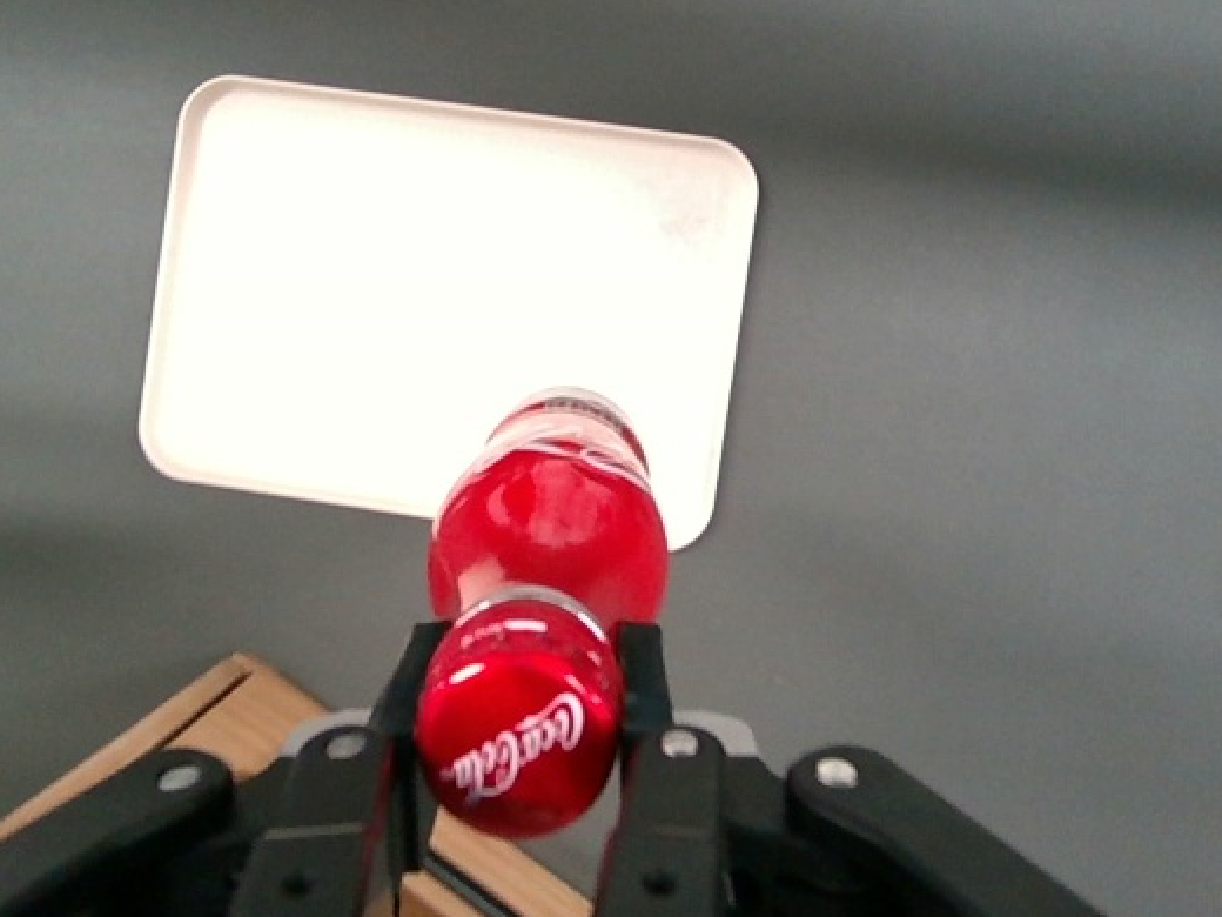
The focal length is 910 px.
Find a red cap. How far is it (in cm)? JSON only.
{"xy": [518, 706], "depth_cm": 11.3}
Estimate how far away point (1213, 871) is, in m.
0.584
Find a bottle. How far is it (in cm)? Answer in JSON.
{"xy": [551, 541], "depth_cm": 16.3}
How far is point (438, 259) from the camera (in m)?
0.590
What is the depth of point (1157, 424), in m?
0.580
